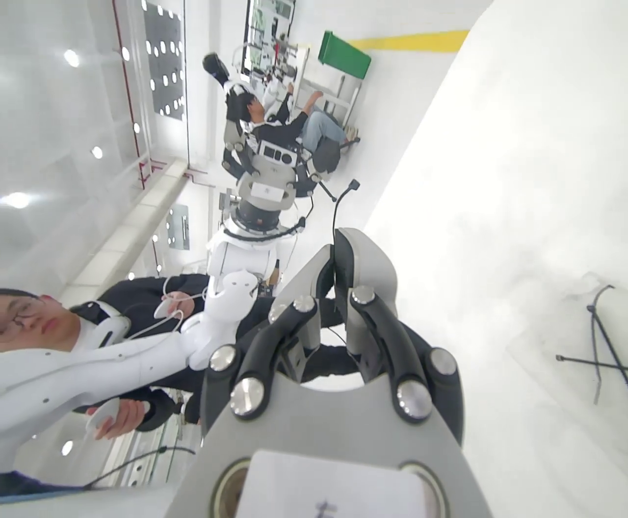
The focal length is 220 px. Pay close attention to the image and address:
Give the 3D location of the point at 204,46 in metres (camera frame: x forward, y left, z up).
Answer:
(5.034, 2.937, 4.482)

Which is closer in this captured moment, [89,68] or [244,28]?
[89,68]

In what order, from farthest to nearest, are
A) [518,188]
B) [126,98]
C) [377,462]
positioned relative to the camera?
[126,98], [518,188], [377,462]

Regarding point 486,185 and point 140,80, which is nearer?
point 486,185

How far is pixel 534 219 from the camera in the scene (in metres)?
0.220

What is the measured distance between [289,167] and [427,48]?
1.808 meters

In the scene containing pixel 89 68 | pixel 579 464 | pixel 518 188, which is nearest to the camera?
pixel 579 464

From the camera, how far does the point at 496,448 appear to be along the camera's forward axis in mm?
219

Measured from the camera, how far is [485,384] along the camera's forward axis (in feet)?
0.777

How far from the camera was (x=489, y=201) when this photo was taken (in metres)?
0.262

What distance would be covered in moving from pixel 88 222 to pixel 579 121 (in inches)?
258.21

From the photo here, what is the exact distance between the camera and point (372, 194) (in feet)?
5.965

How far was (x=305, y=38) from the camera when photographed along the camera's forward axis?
4.211m

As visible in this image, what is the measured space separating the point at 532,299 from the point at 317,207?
9.468ft

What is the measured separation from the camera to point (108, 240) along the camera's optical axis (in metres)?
4.638

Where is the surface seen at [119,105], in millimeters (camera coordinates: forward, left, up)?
(4638, 4515, 2888)

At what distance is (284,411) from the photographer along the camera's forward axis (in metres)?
0.057

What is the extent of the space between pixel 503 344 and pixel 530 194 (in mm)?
157

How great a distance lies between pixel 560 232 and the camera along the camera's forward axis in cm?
20.0

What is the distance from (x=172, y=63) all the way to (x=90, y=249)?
452.4 centimetres

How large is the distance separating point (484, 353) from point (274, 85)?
108.00 inches

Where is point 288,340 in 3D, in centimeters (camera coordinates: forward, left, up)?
(7.5, 1.5, -3.4)

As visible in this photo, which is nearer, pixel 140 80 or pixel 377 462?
pixel 377 462
